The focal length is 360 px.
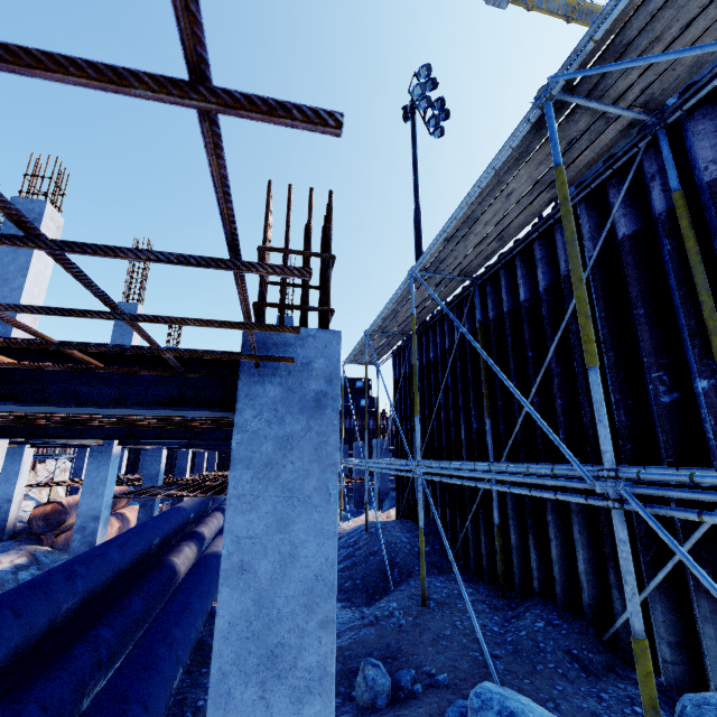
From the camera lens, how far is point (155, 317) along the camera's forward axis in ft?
4.17

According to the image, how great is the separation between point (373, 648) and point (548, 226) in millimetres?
7166

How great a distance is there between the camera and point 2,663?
3.14 meters

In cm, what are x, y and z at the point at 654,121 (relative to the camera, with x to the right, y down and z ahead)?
(342, -273, 413)

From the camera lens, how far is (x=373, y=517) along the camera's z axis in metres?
12.7

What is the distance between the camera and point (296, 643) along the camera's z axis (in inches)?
71.7

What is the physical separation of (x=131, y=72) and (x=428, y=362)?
1044 cm

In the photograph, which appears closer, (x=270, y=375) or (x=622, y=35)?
(x=270, y=375)

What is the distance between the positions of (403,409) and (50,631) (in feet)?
32.1

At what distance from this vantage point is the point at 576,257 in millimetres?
3277

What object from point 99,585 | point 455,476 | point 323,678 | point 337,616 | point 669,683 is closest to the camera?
point 323,678

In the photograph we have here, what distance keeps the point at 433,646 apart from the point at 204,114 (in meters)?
6.18

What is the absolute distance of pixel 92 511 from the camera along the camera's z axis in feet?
32.9

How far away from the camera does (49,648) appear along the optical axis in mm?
4418

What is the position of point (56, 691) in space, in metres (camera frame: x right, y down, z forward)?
(-2.80, 3.10, 3.33)

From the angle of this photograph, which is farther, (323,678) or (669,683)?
(669,683)

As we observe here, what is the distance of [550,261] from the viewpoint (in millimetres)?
6008

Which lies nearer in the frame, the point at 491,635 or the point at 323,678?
the point at 323,678

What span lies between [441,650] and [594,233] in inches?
239

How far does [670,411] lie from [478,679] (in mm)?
3685

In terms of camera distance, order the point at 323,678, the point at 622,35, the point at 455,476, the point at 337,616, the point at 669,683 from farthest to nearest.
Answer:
the point at 455,476
the point at 337,616
the point at 669,683
the point at 622,35
the point at 323,678

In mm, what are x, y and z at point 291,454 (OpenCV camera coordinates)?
(-381, 547, 2049)

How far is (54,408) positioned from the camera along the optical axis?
202 cm
